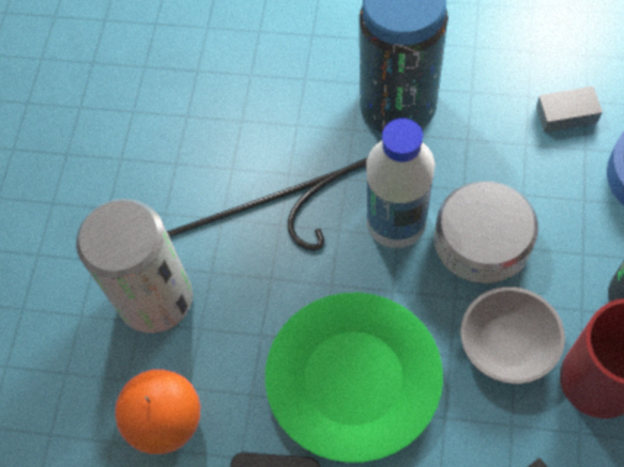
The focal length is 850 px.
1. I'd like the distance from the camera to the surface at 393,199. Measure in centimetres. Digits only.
67.1
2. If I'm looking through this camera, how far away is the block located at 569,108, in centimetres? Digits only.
78.0
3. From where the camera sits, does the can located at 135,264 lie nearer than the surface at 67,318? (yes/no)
Yes
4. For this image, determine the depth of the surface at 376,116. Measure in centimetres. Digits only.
77.6
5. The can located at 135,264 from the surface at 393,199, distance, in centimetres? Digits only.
20.6
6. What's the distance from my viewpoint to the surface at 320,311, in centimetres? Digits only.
70.8
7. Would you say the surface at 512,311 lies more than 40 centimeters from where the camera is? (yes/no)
Yes
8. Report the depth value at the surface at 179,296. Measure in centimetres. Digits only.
69.3
